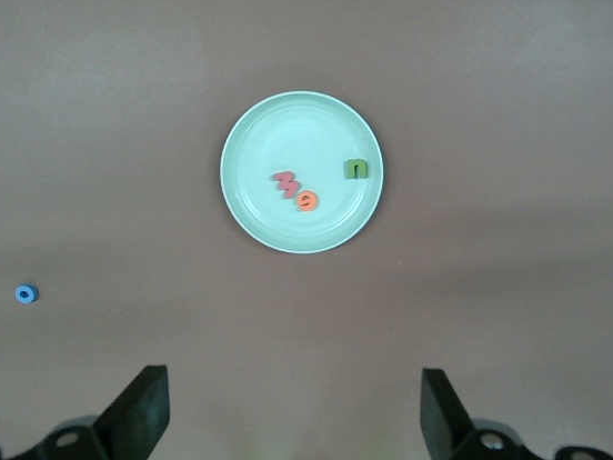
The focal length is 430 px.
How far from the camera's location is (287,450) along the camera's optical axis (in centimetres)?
64.7

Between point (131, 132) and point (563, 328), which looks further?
point (563, 328)

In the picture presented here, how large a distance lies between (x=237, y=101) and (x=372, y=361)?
395 millimetres

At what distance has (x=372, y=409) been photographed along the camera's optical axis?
2.051 feet

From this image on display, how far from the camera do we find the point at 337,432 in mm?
637

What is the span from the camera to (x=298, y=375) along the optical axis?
615mm

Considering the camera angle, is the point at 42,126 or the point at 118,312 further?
the point at 118,312

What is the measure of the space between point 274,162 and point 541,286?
0.395 metres

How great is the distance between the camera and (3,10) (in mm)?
514

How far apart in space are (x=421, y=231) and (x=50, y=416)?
0.596 meters

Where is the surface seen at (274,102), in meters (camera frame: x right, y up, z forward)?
(-0.037, 0.151, 0.508)

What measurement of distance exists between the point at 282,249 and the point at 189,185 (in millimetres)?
145

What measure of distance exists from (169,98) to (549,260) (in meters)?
0.535

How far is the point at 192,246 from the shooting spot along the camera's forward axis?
57.5 cm

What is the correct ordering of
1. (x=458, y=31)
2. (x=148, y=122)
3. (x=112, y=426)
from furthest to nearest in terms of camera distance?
(x=148, y=122)
(x=458, y=31)
(x=112, y=426)

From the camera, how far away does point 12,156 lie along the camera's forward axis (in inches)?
21.85

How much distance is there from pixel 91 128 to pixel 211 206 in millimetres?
175

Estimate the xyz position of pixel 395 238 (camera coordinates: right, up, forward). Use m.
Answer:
(0.118, -0.011, 0.562)

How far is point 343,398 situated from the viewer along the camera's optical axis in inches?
24.50

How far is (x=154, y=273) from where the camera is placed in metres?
0.587

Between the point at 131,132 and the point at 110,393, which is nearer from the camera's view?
the point at 131,132

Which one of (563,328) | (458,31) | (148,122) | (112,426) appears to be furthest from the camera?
(563,328)

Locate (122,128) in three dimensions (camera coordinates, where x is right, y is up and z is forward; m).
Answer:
(-0.228, 0.127, 0.541)
